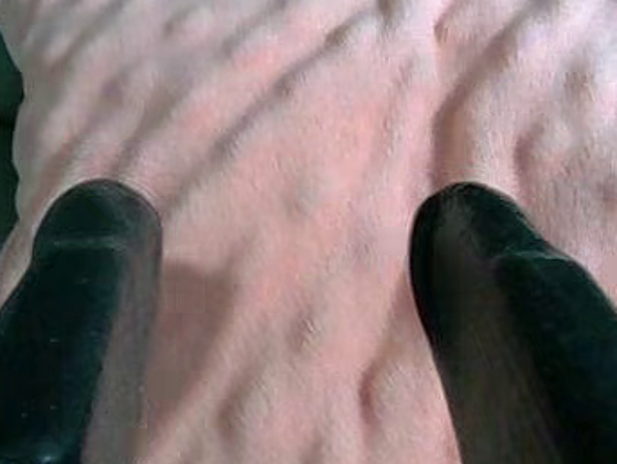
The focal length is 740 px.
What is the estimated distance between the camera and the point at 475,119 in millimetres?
190

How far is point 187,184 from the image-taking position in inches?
7.42

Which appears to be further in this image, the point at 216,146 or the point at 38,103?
the point at 38,103

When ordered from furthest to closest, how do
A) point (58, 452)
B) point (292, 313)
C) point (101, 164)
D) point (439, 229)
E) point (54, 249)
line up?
point (101, 164)
point (292, 313)
point (439, 229)
point (54, 249)
point (58, 452)

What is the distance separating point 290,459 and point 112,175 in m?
0.091

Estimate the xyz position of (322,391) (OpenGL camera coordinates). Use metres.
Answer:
(0.003, -0.035, -0.167)

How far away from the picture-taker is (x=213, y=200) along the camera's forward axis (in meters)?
0.184

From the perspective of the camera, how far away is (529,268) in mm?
78

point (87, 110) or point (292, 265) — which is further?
point (87, 110)

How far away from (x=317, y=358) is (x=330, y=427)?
15mm

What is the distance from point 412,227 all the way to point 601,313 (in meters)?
0.041

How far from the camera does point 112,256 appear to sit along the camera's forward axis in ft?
0.257

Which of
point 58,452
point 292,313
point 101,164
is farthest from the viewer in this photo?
point 101,164

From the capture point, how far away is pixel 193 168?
0.191m

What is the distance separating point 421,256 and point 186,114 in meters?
0.114

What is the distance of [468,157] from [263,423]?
0.081m

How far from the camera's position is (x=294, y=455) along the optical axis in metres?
0.163

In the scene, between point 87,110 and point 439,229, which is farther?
point 87,110

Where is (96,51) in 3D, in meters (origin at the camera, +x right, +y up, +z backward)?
(-0.068, 0.058, -0.227)

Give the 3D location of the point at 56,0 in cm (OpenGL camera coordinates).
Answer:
(-8.8, 8.1, -24.5)

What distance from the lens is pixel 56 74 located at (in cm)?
23.1

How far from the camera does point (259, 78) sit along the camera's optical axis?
203 millimetres

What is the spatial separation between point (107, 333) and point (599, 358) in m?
0.044
